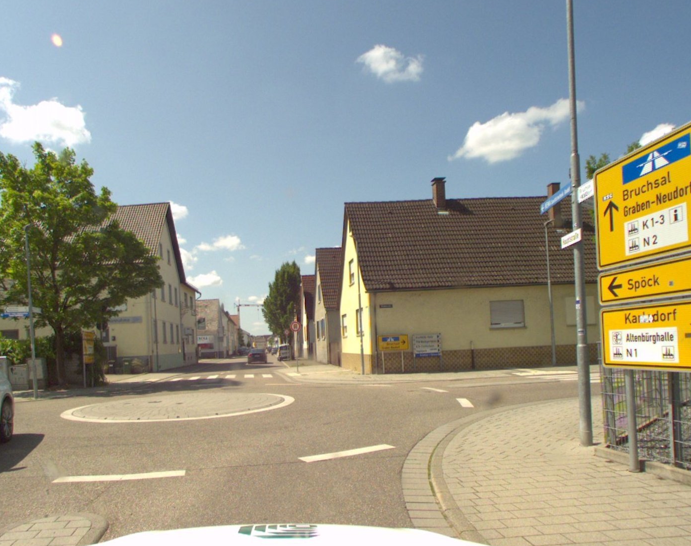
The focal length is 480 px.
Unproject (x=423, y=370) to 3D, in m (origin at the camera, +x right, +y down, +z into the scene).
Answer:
(3.43, 4.44, 22.45)

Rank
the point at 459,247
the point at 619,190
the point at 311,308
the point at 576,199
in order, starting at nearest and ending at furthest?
the point at 619,190
the point at 576,199
the point at 459,247
the point at 311,308

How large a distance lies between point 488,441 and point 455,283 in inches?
648

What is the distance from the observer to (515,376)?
63.7ft

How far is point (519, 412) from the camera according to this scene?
9635 mm

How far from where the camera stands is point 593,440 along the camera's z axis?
22.4 feet

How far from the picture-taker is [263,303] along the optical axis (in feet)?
201

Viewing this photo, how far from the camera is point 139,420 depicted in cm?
927

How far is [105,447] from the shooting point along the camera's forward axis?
22.4 ft

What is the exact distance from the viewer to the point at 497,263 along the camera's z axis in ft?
81.0

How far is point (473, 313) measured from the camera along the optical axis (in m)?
23.4

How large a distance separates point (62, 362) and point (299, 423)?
15.9 meters

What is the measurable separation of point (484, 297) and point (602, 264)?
1800 cm

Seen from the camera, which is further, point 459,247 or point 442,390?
point 459,247

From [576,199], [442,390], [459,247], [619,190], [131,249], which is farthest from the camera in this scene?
[459,247]

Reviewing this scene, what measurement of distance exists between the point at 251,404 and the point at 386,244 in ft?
49.8

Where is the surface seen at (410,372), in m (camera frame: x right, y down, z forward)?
(2.80, 4.48, 22.21)

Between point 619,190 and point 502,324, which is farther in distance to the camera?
point 502,324

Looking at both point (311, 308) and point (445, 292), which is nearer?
point (445, 292)

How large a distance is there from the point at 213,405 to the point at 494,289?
1630 cm

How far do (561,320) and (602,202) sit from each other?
19.5 meters

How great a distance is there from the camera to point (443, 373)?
839 inches

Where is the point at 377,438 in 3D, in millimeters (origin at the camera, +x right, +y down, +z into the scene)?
(471, 2546, 7443)
